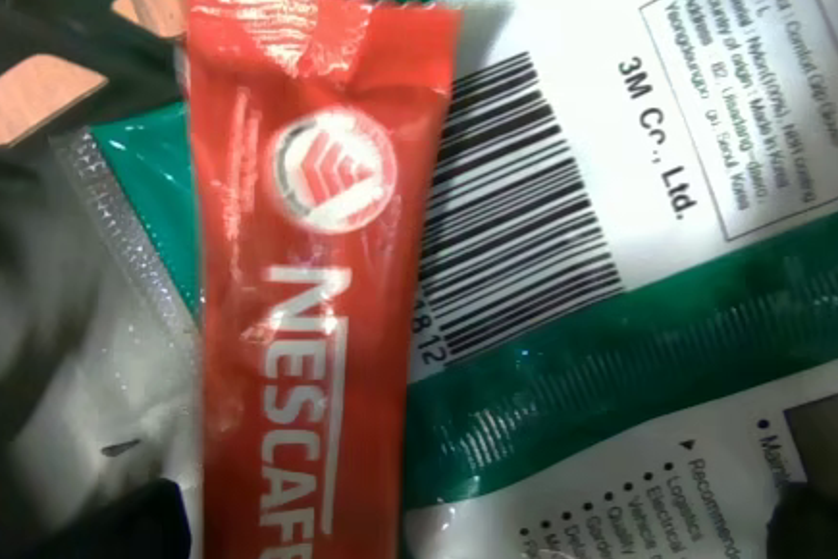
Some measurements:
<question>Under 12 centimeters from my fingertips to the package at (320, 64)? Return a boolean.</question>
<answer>True</answer>
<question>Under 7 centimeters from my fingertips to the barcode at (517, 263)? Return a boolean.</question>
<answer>True</answer>
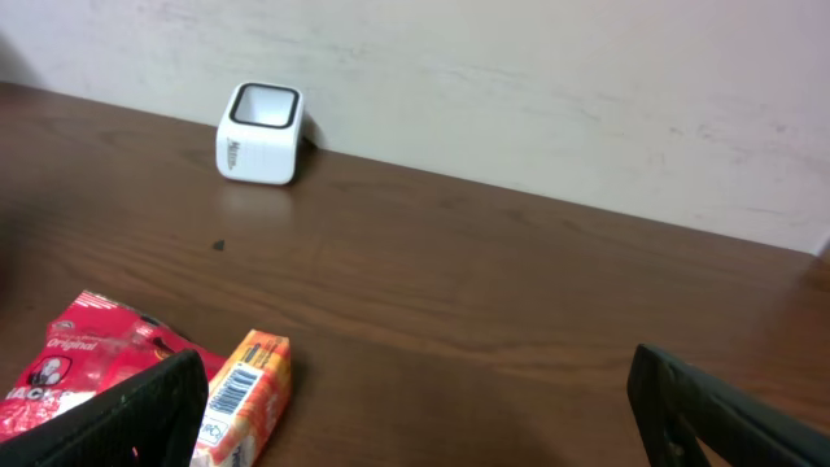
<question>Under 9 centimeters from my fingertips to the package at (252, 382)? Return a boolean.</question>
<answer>False</answer>
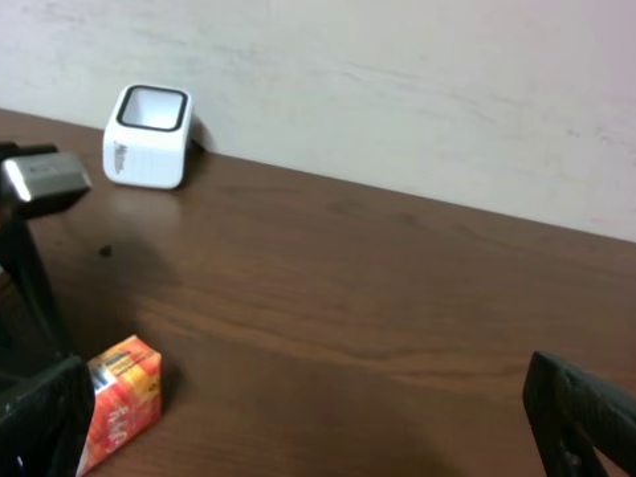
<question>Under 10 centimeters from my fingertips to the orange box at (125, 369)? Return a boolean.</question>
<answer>False</answer>
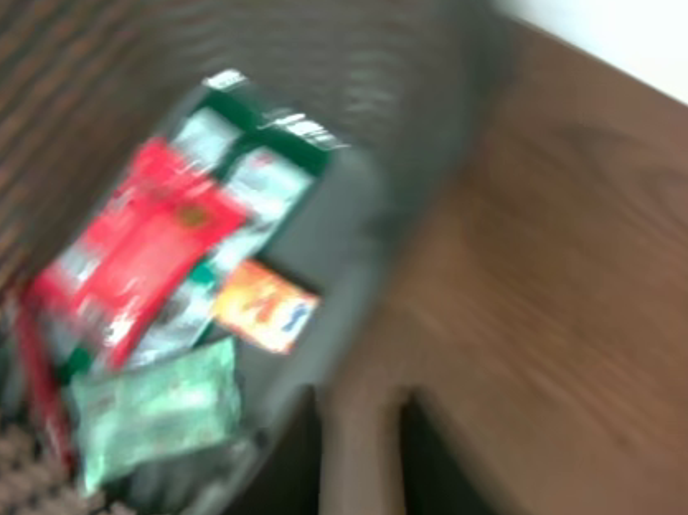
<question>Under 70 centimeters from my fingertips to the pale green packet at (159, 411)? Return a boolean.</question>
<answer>True</answer>
